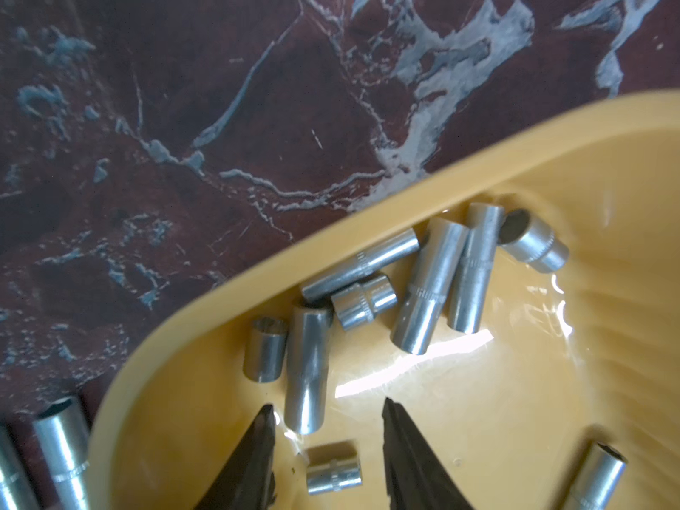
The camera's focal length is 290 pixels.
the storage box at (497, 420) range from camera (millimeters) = 132
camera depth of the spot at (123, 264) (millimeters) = 115
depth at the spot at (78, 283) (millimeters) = 115
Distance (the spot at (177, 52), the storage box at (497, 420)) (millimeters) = 193
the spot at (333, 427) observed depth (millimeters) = 129
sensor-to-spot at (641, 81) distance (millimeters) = 111
